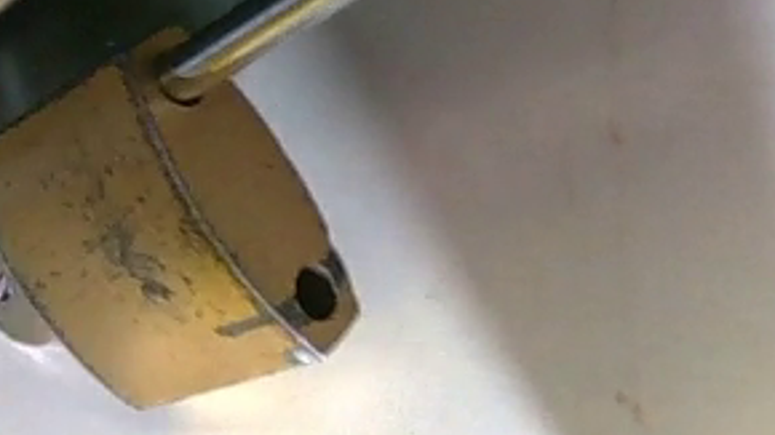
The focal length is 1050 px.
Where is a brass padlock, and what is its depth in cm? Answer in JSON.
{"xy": [156, 225], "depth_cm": 8.0}
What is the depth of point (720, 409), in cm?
9.4
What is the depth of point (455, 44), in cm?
10.2
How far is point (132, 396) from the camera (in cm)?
9.2
